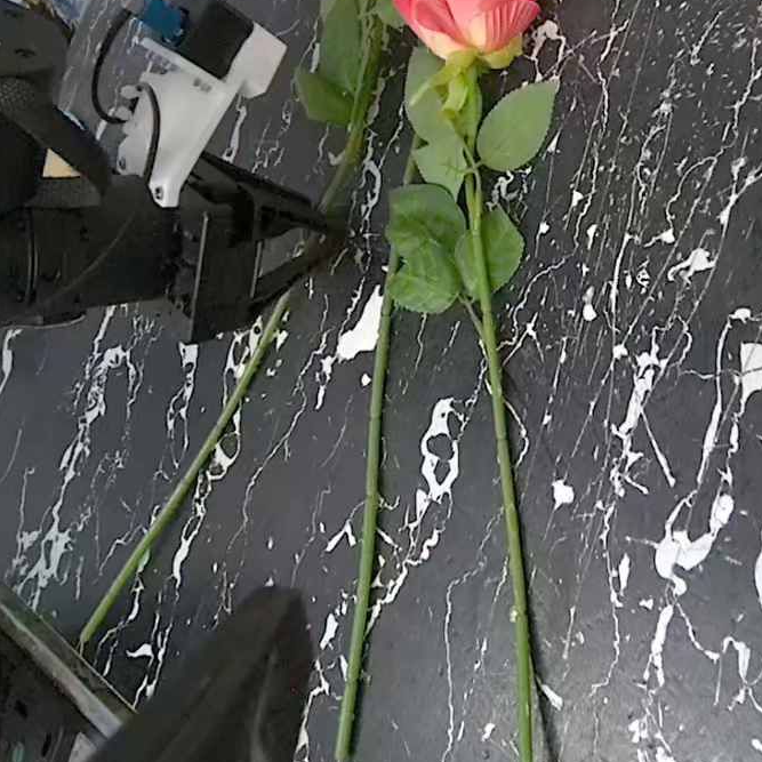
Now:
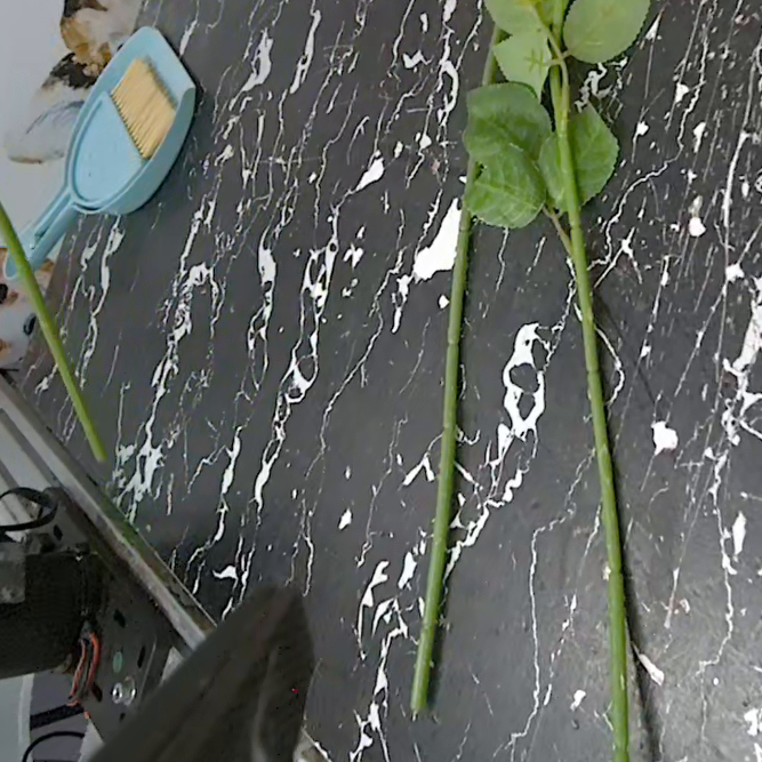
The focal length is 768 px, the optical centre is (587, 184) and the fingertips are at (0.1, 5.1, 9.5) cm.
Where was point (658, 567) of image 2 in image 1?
[557, 606]
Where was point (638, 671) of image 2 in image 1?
[541, 699]
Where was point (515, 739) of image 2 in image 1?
out of view
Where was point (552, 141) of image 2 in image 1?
[466, 237]
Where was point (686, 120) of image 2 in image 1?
[580, 222]
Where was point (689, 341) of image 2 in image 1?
[583, 409]
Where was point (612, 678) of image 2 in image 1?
[518, 708]
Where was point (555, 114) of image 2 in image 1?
[469, 214]
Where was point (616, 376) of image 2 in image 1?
[522, 442]
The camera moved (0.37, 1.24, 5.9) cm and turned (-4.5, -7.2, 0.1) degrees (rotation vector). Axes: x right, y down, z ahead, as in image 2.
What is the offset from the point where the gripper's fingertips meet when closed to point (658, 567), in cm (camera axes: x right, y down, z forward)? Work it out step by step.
Same point in image 1: (557, 606)
Lens distortion: small, but non-square pixels can throw off triangulation
Depth by eye ≈ 27.3 cm
Right of the camera ≈ 2.6 cm
Down from the camera ≈ 12.7 cm
Offset = (right, down, depth) - fingertips = (2.6, 12.7, 27.3) - (0.1, 5.1, 9.5) = (2.5, 7.6, 17.8) cm
Between the fingers? no
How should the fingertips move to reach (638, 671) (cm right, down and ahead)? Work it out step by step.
Same point in image 1: (541, 699)
Lens distortion: small, but non-square pixels can throw off triangulation
Depth by eye ≈ 26.8 cm
Right of the camera ≈ 1.8 cm
Down from the camera ≈ 15.9 cm
Offset = (right, down, depth) - fingertips = (1.8, 15.9, 26.8) - (0.1, 5.1, 9.5) = (1.7, 10.8, 17.3) cm
Between the fingers? no
